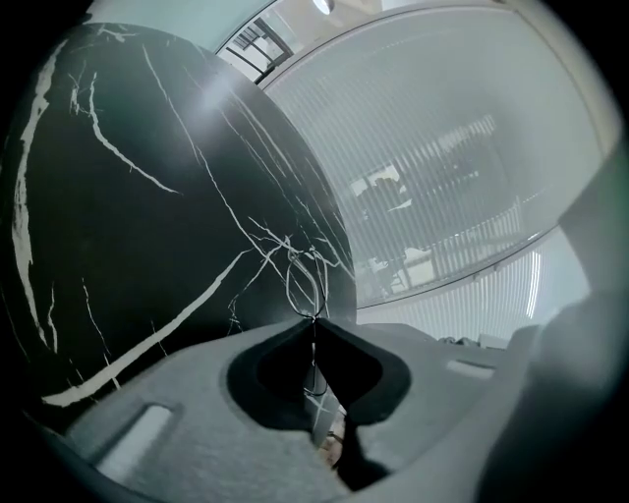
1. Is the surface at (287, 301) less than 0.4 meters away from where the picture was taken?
yep
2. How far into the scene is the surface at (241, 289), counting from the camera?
Roughly 0.114 meters.
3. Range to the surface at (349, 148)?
It's about 0.446 meters away.
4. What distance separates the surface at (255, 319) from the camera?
The camera is 0.114 meters from the surface at (255, 319).
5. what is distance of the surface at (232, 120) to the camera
0.166 meters, roughly.
